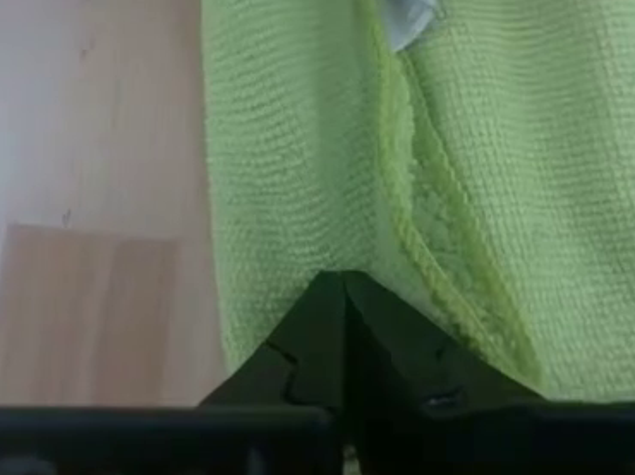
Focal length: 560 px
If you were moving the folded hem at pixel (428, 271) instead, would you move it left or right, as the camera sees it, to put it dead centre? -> Left
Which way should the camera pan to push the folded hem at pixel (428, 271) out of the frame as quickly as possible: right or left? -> Left
